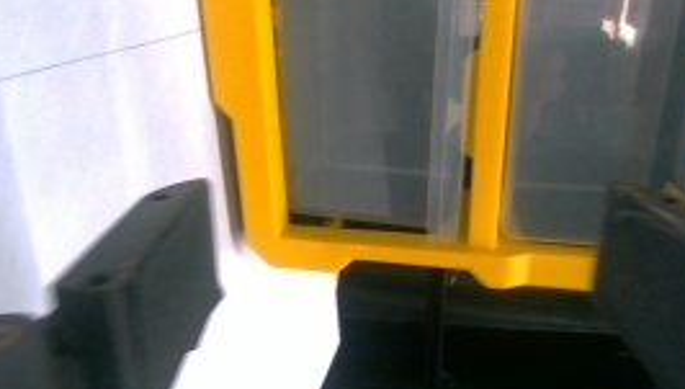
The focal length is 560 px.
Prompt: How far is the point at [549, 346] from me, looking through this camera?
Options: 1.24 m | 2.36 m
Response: 1.24 m

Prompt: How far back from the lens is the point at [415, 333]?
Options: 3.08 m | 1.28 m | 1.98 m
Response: 1.28 m

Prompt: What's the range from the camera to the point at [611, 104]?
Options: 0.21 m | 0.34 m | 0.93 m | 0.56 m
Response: 0.21 m

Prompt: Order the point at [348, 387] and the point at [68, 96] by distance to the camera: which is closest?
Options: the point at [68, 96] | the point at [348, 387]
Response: the point at [68, 96]

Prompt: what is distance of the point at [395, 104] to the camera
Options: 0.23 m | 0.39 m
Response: 0.23 m

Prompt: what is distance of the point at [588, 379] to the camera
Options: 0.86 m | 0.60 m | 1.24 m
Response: 1.24 m

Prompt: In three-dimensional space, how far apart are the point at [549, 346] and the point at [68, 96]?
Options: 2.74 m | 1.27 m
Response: 1.27 m

